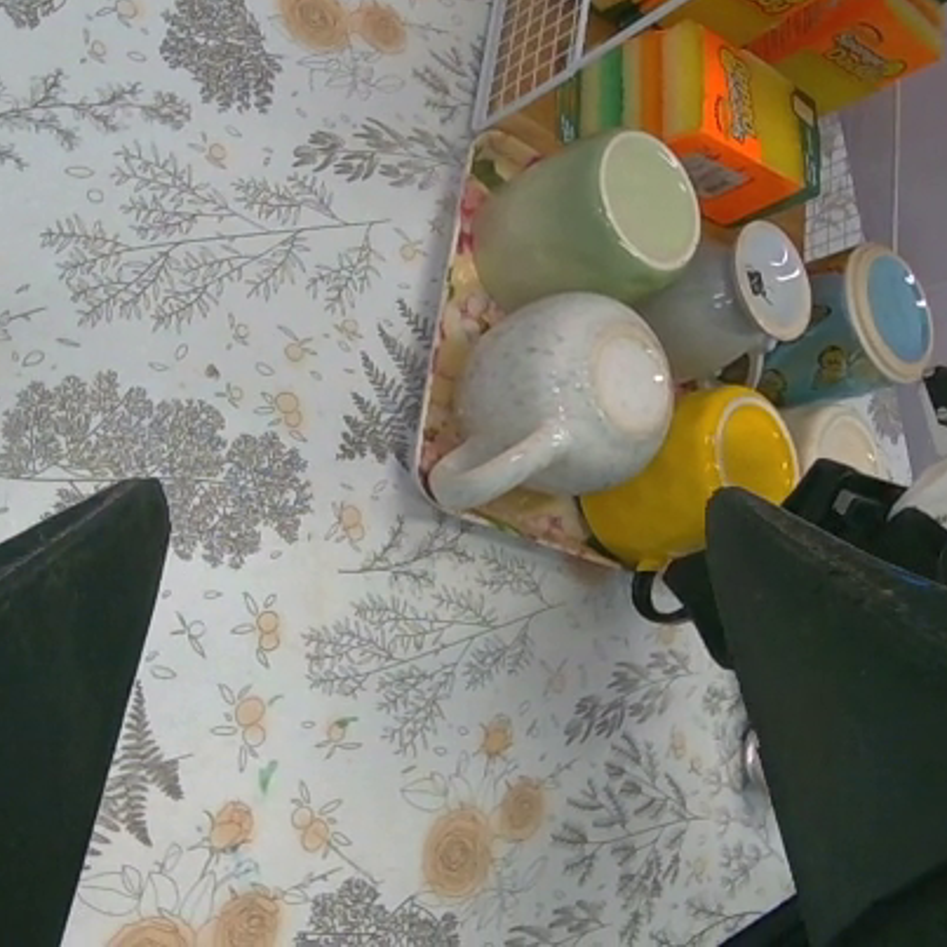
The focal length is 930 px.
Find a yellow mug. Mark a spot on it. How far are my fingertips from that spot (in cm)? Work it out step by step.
Where the fingertips would meet: pixel (433, 503), depth ≈ 14.9 cm
Yellow mug: pixel (729, 440), depth ≈ 45.2 cm
Forward = object depth - fingertip depth = 45.2 - 14.9 = 30.3 cm
Right of the fingertips ≈ 14.2 cm
Down from the fingertips ≈ 0.6 cm
Straight-line distance = √(forward² + right² + down²) = √(30.3² + 14.2² + 0.6²) = 33.5 cm
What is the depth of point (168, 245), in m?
0.394
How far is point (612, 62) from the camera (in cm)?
54.4
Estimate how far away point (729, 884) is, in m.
0.529
